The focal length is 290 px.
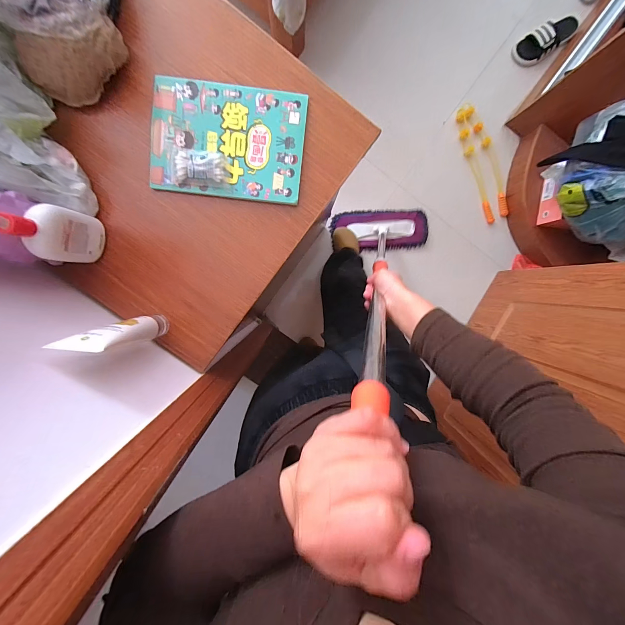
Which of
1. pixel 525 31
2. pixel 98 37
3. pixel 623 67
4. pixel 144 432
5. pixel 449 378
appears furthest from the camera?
pixel 525 31

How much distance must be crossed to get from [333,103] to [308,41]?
116.8cm

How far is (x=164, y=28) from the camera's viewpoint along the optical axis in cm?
45.8

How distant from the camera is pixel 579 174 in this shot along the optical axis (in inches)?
35.00

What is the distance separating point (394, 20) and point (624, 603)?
1.784 metres

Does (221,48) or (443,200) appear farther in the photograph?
(443,200)

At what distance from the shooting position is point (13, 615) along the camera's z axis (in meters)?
0.147

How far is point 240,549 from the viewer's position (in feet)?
0.740

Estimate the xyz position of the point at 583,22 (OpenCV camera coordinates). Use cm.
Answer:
(111.7, -119.6, 118.7)

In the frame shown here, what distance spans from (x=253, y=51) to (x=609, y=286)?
1007 mm

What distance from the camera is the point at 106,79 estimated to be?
438 mm

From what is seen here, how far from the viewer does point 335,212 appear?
1.229m

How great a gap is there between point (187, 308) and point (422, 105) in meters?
1.370

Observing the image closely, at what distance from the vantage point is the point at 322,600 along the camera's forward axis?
7.50 inches

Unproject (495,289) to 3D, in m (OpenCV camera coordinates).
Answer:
(0.781, -0.100, 1.227)

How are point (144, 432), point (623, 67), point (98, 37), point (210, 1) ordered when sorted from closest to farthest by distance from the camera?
point (144, 432) < point (98, 37) < point (210, 1) < point (623, 67)

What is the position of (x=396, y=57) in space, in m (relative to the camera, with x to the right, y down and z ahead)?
(0.373, -1.138, 1.286)

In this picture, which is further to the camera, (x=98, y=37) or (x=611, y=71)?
(x=611, y=71)

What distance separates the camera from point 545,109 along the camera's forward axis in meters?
1.095

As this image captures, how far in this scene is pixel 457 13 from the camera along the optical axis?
1225 millimetres

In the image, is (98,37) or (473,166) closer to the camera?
(98,37)

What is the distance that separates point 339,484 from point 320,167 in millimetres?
461

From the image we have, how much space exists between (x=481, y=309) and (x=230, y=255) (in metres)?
1.132
